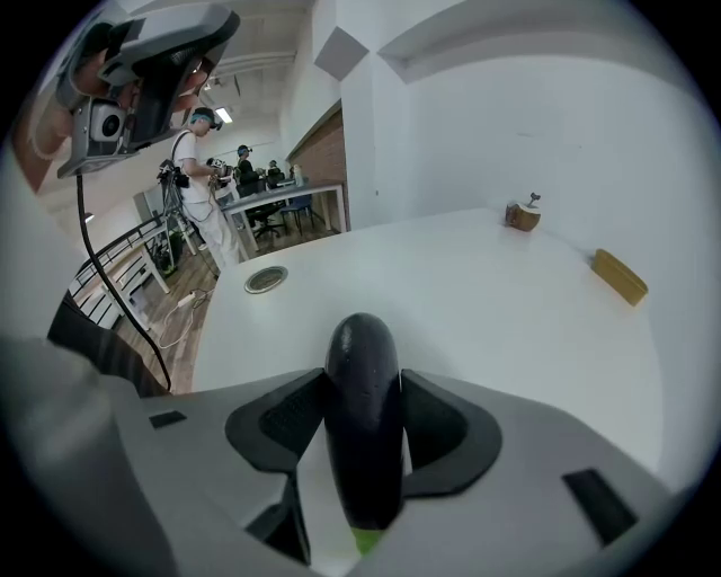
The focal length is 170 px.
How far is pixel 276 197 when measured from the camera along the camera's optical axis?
1662 mm

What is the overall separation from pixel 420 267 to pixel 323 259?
159mm

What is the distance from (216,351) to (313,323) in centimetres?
11.9

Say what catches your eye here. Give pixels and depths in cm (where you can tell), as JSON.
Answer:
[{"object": "dark purple eggplant", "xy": [363, 404], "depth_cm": 8.9}, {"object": "round grommet", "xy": [265, 277], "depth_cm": 25.3}, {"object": "white table", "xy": [483, 303], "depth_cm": 18.7}, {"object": "flat yellow block", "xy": [622, 275]}]

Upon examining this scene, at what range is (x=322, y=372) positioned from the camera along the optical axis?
0.342 ft

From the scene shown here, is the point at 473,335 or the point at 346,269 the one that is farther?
the point at 346,269

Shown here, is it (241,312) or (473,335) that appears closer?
(473,335)

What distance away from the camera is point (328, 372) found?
0.103 m

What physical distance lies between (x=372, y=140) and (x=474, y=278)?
3.165 ft

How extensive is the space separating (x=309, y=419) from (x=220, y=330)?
17.2cm

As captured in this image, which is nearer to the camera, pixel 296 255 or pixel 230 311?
pixel 230 311

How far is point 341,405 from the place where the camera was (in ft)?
0.297

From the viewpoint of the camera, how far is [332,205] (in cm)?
258.2

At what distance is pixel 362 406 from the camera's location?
0.088 metres

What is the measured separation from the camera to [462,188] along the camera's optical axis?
623 millimetres

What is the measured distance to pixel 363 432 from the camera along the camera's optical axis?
3.21 inches

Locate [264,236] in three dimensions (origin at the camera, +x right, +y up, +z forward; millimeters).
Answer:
(-2063, 1106, 3260)

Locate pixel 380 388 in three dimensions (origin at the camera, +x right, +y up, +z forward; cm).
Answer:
(1.2, -6.1, 9.4)
